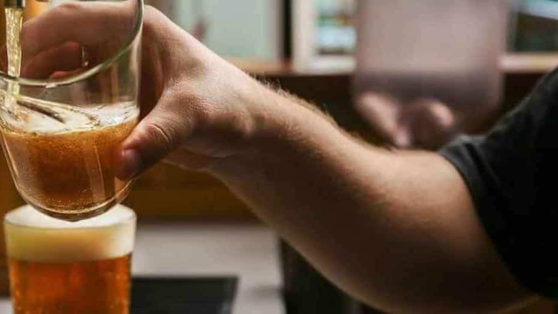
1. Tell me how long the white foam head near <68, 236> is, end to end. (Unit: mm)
I'd put the white foam head near <68, 236> at 75 mm.
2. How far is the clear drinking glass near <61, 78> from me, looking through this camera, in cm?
The depth is 69.7 cm.
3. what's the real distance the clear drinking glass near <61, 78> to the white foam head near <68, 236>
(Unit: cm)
approx 20.0 cm
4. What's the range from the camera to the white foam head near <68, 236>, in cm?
87.5 cm.
